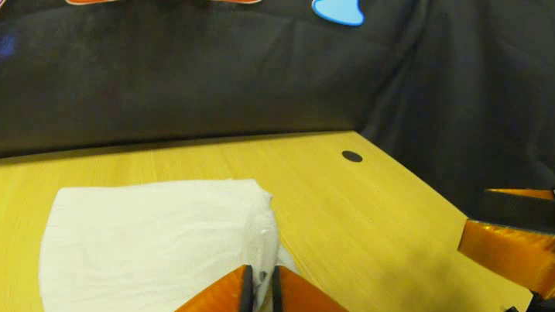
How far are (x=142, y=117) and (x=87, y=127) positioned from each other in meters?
0.109

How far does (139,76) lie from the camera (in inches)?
13.29

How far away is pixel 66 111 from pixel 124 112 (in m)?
0.113

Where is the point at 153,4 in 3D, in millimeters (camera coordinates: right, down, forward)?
(-178, -257, 265)

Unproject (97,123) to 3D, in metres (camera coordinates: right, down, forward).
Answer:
(-0.314, -0.069, 0.349)

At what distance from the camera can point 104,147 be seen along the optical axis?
0.383m

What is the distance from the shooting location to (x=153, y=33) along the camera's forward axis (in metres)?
0.299

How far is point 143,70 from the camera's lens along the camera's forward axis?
1.095 feet

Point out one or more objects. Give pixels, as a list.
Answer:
- desk (376,222)

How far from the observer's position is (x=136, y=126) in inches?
15.25

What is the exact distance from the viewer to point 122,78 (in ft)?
1.066

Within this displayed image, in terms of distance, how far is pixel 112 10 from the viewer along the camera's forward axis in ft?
0.789

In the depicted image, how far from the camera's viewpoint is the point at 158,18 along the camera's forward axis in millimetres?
284

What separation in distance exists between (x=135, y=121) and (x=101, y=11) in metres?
0.231
